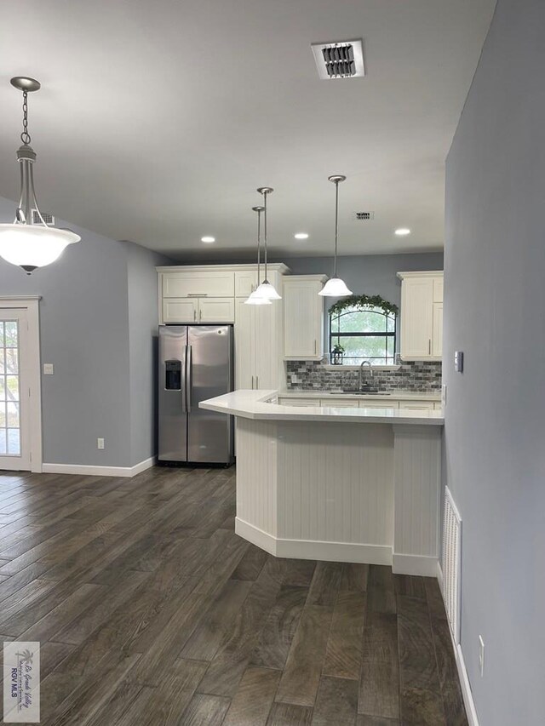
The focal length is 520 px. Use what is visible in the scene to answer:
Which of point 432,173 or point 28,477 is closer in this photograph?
point 432,173

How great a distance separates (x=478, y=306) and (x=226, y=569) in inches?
91.9

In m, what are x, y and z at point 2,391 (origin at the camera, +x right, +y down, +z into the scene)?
(-3.09, 0.33, 6.00)

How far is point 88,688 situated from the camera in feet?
7.25

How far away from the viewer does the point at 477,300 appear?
2045 mm

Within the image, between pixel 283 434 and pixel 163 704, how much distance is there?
175cm

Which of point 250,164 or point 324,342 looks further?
point 324,342

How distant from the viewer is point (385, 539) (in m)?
3.45

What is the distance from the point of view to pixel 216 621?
276cm

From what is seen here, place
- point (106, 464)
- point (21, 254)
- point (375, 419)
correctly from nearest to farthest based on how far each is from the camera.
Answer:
point (21, 254) → point (375, 419) → point (106, 464)

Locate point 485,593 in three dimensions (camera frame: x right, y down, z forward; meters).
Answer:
(0.72, 0.78, 1.76)

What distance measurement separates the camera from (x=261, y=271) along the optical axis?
6.18 metres

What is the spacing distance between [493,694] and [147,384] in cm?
498

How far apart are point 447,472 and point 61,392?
438 cm

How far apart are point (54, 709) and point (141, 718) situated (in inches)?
14.2

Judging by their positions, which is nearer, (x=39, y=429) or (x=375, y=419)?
(x=375, y=419)

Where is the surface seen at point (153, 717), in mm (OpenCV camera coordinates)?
(-463, 1383, 2045)

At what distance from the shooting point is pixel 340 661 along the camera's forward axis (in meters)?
2.41

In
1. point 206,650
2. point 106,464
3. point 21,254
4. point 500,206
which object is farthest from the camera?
point 106,464

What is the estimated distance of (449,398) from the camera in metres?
2.97

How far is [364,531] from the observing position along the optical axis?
3.48 m

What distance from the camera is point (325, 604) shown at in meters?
2.94

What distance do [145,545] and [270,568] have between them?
38.9 inches
